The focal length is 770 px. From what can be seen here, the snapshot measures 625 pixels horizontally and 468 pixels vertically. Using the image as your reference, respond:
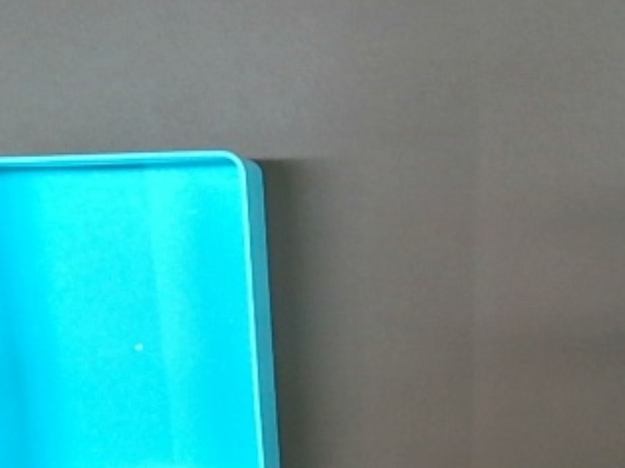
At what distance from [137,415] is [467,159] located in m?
0.34

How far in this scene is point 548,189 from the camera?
588mm

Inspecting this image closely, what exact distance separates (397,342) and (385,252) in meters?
0.07

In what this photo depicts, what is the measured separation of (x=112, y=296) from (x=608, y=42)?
0.43 meters

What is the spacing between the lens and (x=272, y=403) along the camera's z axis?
2.031 feet

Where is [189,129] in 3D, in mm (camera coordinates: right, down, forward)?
(-93, -78, 619)

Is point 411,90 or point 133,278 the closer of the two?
point 411,90

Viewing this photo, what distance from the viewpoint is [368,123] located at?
0.60 metres

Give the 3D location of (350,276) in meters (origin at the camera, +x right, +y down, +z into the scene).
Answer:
(0.031, 0.035, 0.616)

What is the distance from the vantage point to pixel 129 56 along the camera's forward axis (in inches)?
24.34

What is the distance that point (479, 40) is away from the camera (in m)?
0.58

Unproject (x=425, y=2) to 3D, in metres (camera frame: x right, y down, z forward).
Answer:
(0.084, -0.168, 0.584)

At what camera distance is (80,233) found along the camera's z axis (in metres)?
0.64

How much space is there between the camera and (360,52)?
59.5 centimetres

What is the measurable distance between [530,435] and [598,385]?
69 mm

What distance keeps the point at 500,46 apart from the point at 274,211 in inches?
8.32

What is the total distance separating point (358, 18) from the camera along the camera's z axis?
0.59m

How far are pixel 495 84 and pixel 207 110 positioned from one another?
21.9 centimetres

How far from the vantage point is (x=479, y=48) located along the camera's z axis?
1.912 ft

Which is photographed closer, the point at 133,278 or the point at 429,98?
the point at 429,98
